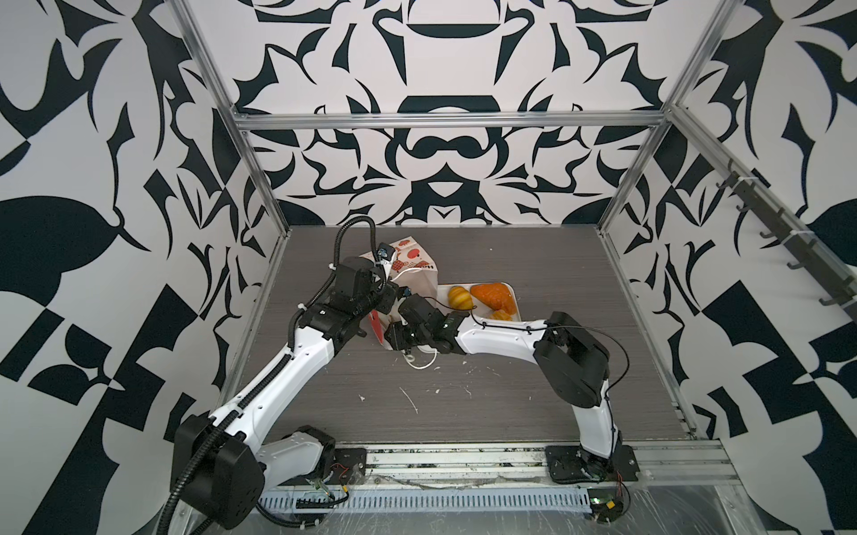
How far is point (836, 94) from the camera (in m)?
0.561
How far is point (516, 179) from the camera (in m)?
1.133
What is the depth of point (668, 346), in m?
0.948
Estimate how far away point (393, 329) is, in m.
0.788
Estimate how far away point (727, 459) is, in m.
0.764
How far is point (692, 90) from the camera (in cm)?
87.0
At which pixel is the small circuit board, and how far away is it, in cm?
(604, 502), 71.5 cm
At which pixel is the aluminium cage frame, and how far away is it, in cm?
(671, 118), 90.2 cm
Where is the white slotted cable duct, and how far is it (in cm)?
(547, 500), 71.3 cm
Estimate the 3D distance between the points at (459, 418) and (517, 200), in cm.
74.9
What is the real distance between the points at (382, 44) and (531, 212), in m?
0.727
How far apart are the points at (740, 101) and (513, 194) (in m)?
0.599
